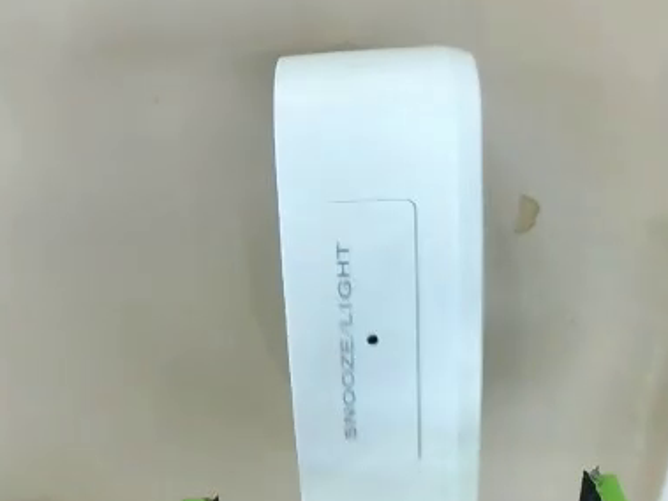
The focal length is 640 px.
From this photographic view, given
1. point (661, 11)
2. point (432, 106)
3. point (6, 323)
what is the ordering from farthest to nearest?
point (6, 323) > point (661, 11) > point (432, 106)

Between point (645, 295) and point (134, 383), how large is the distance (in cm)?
19.4

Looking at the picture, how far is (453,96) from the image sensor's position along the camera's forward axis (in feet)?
0.461

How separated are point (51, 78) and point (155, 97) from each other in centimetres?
4.0

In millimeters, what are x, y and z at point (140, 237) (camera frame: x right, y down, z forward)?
(-68, -5, 218)

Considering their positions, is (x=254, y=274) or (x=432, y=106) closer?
(x=432, y=106)

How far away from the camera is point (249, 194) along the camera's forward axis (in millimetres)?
215

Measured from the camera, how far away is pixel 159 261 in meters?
0.219

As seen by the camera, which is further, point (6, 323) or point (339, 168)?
point (6, 323)

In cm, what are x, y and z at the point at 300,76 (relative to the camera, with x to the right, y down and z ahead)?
(-0.8, -4.0, 14.4)

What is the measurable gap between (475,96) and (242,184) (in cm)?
9.7

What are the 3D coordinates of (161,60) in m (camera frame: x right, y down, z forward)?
(-0.059, -0.065, 0.207)

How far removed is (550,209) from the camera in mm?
216

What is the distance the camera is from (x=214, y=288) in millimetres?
221

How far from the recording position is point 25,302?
222 mm

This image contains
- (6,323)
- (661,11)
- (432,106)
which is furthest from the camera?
(6,323)

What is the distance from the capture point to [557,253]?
0.218m

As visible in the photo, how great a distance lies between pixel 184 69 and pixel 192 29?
0.047 ft

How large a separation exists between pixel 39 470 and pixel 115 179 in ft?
0.409

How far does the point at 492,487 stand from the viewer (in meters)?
0.235

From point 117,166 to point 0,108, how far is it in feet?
0.171

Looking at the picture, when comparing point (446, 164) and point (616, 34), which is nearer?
point (446, 164)

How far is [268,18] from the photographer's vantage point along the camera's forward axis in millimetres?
205
